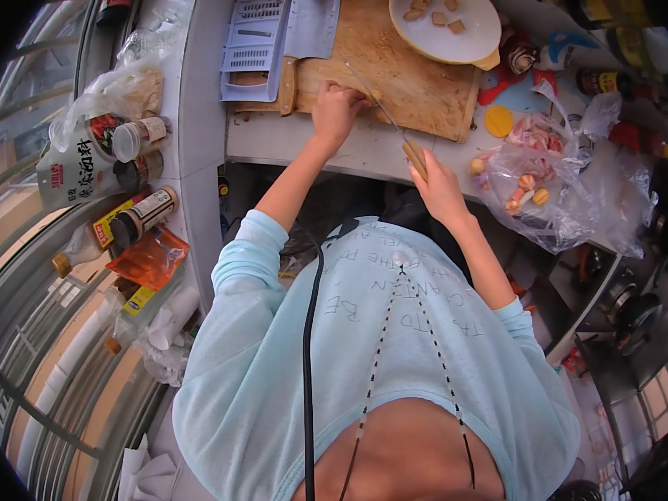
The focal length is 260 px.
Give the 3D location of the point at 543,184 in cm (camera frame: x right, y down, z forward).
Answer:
(46.7, -15.3, 41.9)

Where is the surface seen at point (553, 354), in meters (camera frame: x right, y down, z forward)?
(0.912, 0.430, 0.705)

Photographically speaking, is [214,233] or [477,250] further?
[214,233]

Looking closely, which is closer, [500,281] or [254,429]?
[254,429]

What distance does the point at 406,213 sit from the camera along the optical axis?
1.427 ft

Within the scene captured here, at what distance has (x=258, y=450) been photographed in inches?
4.94

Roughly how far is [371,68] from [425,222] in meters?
0.30

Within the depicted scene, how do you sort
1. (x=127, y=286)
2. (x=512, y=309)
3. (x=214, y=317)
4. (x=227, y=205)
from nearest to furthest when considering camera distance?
(x=214, y=317), (x=512, y=309), (x=127, y=286), (x=227, y=205)

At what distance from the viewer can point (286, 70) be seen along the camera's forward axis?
366mm

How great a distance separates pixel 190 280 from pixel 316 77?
47.2 cm

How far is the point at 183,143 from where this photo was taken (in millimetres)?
357

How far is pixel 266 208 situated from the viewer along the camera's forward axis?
0.33 metres

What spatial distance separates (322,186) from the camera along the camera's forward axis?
0.99 meters

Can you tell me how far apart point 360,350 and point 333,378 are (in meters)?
0.04

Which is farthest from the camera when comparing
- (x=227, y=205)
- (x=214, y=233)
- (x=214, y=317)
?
(x=227, y=205)

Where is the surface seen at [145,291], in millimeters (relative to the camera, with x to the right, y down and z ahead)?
(-352, 72, 378)

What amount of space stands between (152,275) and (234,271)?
283mm

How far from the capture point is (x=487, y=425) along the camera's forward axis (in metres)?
0.14

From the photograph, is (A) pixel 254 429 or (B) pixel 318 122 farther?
(B) pixel 318 122

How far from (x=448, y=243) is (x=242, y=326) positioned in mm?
392

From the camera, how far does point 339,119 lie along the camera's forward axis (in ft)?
1.16

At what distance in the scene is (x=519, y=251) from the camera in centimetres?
111.0

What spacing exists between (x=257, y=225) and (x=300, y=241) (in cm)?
70.9
